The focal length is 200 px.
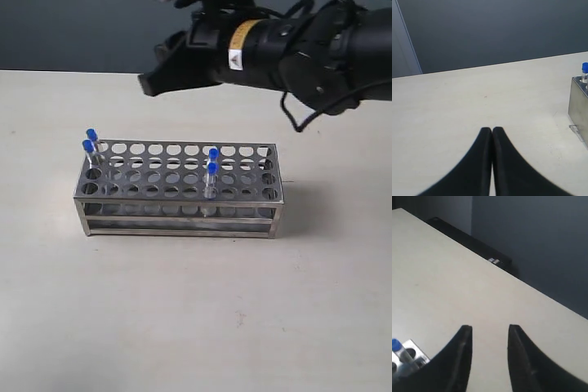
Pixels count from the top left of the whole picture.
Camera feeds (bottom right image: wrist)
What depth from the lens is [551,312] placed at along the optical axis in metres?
0.449

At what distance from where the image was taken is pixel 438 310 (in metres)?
0.425

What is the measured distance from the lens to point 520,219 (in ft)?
2.549

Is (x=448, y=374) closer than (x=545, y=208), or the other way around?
(x=448, y=374)

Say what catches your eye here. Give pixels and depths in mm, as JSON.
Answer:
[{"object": "dark strip", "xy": [472, 243], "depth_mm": 958}]

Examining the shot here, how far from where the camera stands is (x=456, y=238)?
38.24 inches

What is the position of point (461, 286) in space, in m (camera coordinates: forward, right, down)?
(0.479, -0.067, -0.017)

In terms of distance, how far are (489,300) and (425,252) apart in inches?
9.73

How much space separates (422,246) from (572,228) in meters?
0.471

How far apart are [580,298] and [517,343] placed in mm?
731

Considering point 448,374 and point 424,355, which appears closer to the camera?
point 448,374

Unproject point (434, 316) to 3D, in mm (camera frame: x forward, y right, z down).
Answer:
(413, -113, 46)

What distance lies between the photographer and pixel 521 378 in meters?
0.084

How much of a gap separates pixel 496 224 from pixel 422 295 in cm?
56.7

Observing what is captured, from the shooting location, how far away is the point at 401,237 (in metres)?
0.604

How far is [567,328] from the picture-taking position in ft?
1.386

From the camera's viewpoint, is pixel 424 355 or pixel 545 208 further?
pixel 545 208

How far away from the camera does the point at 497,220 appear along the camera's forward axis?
0.872 metres
